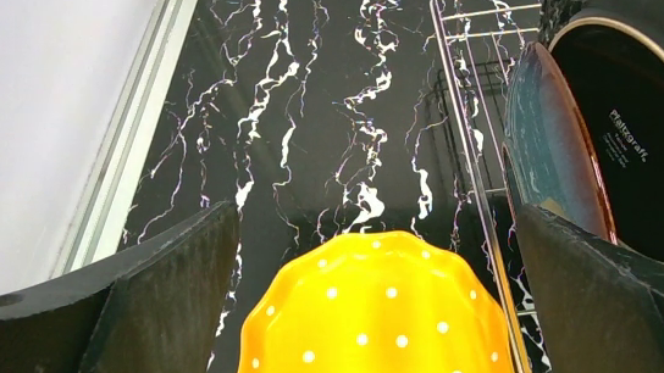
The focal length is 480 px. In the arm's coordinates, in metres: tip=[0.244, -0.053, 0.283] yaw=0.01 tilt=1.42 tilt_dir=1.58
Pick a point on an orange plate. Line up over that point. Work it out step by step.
Orange plate: pixel (376, 335)
Where the gripper would land: (397, 349)
Offset right in the picture ≈ -0.016 m
Offset up in the picture ≈ 0.009 m
Picture right, in the arm's axes = (cos(yaw), sin(yaw)) = (cos(0.01), sin(0.01)) = (1.000, 0.010)
Picture up, in the arm's axes = (-sin(yaw), cos(yaw)) = (-0.010, 1.000)
Move = offset right · picture right + offset up · picture up = -0.016 · (1.000, 0.010) + 0.009 · (-0.010, 1.000) = (-0.016, 0.009) m
Target = tip + move = (0.244, -0.053) + (-0.016, 0.009) = (0.228, -0.044) m
Length of the move = √((-0.016)² + 0.009²) = 0.018 m
Lined up before moving (within 0.02 m)? 0.018 < 0.02, so yes
